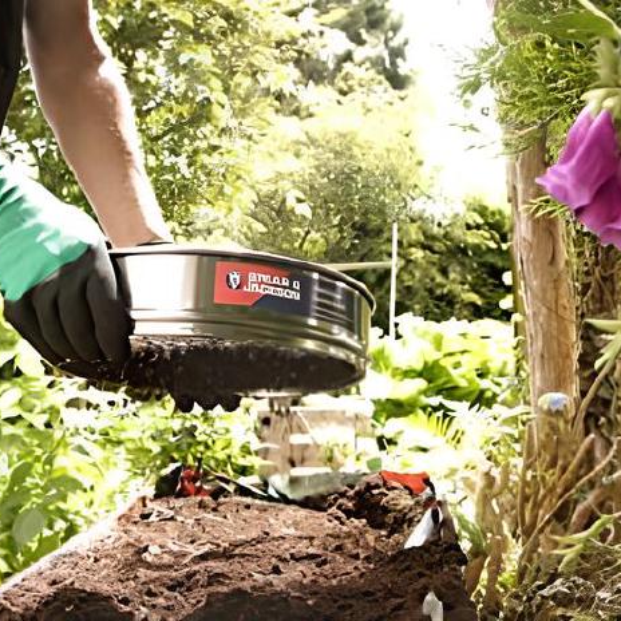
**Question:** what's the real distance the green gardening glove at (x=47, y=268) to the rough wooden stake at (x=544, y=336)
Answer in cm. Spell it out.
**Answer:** One hundred thirty-four centimetres.

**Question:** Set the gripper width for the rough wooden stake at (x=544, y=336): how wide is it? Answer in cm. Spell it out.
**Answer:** Eight centimetres.

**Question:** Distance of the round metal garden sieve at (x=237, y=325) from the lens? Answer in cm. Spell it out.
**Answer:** One hundred seventy-one centimetres.

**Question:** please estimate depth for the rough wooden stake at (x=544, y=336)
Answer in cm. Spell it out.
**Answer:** Two hundred eighty-six centimetres.

